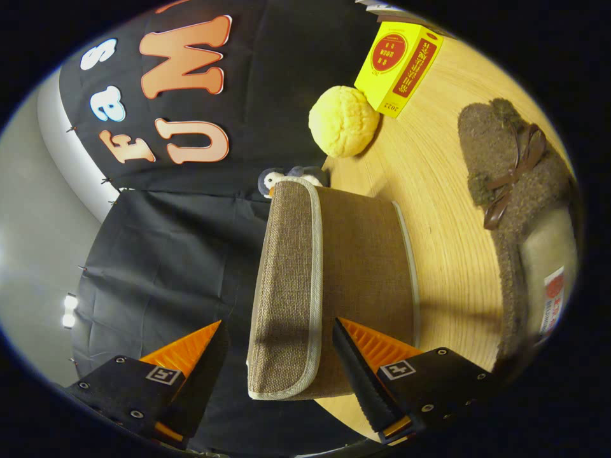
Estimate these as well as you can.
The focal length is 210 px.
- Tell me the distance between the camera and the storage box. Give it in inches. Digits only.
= 7.6
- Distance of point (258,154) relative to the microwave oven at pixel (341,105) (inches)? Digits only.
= microwave oven not visible
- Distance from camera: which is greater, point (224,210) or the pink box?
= pink box not visible
